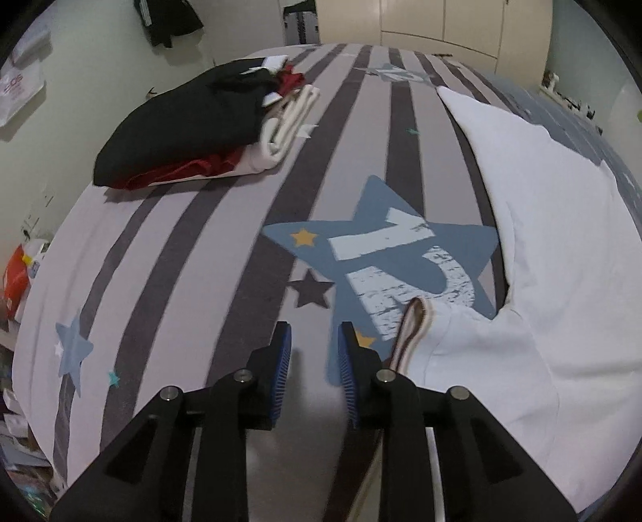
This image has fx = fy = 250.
Give me the depth of pixel x=132, y=296. Roughly is fine.
Around 19cm.
Is pixel x=244, y=321 less than 30cm from the camera? Write 1 for yes and 0 for no.
1
Checking: how far is pixel x=313, y=276 from pixel x=244, y=321? Roughly is fine.
Looks like 6cm.
Give me the range from the camera to pixel x=266, y=200. Roughly is fine.
It's about 23cm away.
How far away does pixel x=313, y=276 sit from the point where this was shot? Roughly is fine.
Pixel x=313, y=276 sits about 18cm away.
Please report the distance between the lens and pixel x=171, y=127. Roughly is fine.
Maybe 22cm.
How far from the camera would you say pixel x=185, y=284 is? Roughly is fine.
Roughly 19cm.
How far does pixel x=327, y=289 lie from the point of view of this shot? Roughly is fine.
Depth: 18cm.
